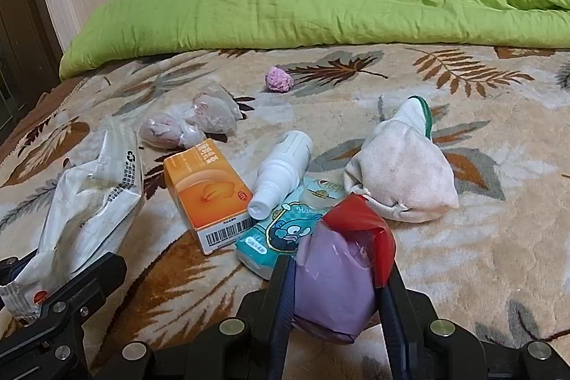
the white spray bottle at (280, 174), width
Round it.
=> Somewhere near 3 cm.
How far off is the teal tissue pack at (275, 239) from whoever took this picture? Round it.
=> Close to 19 cm.
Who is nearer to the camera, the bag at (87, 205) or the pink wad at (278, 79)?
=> The bag, I think.
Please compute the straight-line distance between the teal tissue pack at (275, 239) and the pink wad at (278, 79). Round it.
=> roughly 23 cm
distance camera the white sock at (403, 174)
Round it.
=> 18 cm from the camera.
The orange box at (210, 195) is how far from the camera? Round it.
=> About 21 cm.
